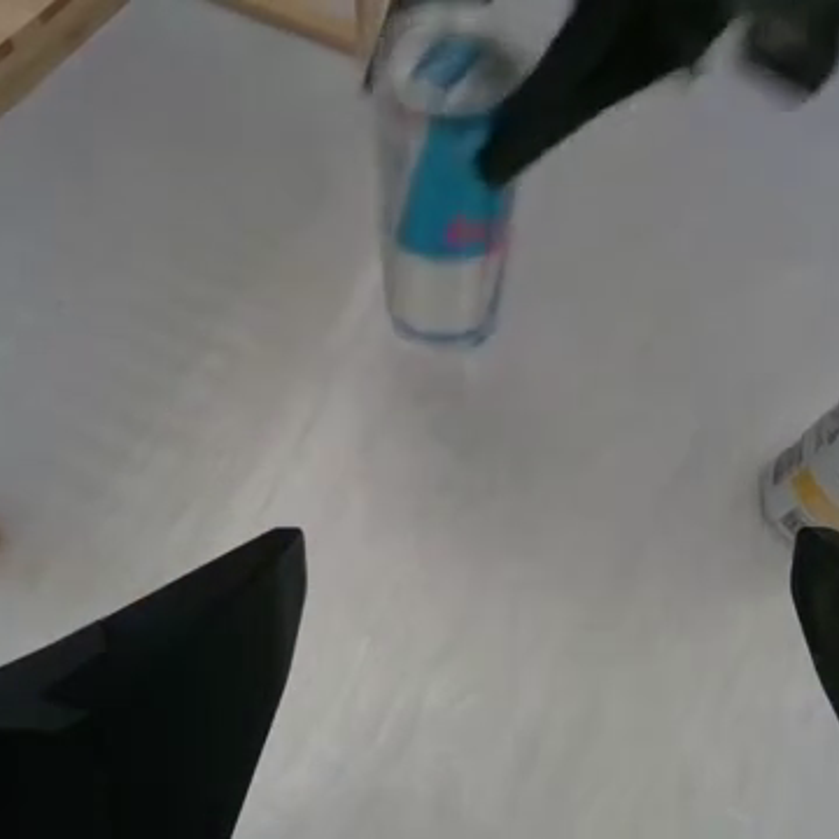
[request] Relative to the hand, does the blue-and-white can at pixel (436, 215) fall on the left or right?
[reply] left
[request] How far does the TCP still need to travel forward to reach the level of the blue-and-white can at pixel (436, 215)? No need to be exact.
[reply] around 6 in
